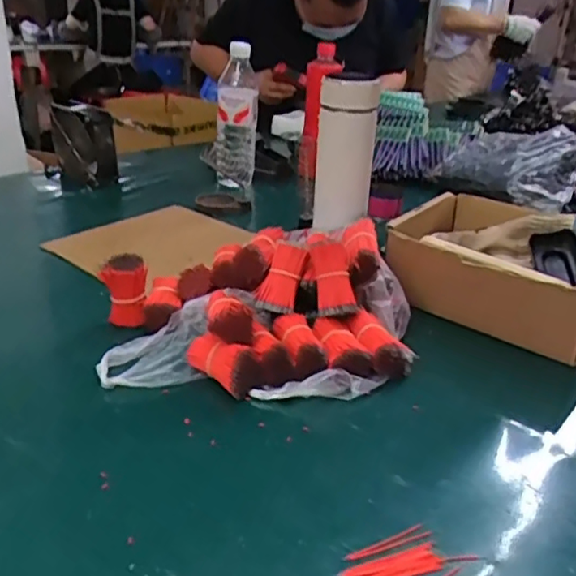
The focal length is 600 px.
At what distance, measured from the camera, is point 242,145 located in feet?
3.189

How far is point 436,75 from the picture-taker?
2086 mm

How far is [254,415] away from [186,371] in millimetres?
84

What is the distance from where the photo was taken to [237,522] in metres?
0.390

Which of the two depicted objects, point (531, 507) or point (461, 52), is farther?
point (461, 52)

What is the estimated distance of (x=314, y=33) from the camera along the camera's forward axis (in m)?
1.354

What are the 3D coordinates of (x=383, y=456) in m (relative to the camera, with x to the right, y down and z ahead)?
(0.072, 0.126, 0.450)

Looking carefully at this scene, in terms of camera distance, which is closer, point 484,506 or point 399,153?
point 484,506

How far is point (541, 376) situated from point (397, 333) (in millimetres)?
138

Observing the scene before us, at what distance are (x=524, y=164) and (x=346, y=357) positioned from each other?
0.614 meters

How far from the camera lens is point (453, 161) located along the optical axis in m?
1.034

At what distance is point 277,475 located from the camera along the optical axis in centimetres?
42.9

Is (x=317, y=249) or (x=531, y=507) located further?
(x=317, y=249)

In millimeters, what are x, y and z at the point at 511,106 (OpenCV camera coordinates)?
(568, -461, 1524)

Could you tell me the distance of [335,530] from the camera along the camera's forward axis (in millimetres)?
388

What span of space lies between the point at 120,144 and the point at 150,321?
6.530 ft

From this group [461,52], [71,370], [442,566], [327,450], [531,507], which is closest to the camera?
[442,566]

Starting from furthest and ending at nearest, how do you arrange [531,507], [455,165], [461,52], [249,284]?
1. [461,52]
2. [455,165]
3. [249,284]
4. [531,507]

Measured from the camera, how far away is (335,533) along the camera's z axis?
15.19 inches

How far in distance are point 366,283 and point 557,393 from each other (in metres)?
0.199

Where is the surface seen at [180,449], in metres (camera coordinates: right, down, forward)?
(-0.080, 0.120, 0.444)

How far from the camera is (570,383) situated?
0.549 metres

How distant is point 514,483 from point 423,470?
0.209ft
